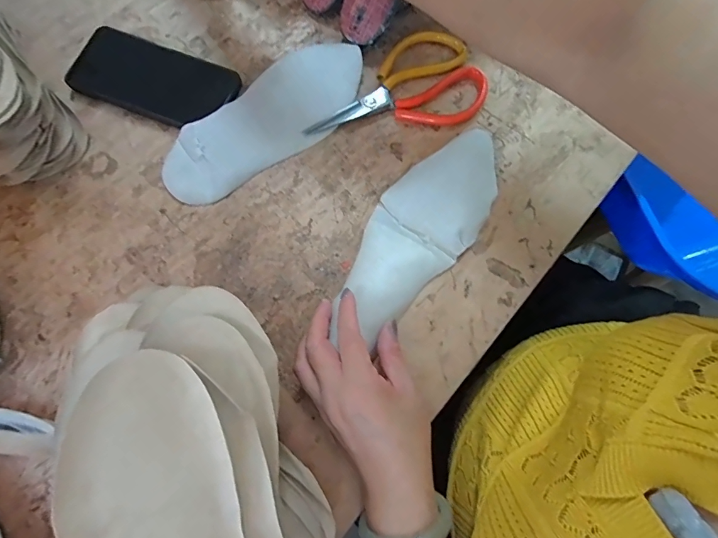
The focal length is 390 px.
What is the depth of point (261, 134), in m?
0.368
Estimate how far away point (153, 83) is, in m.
0.385
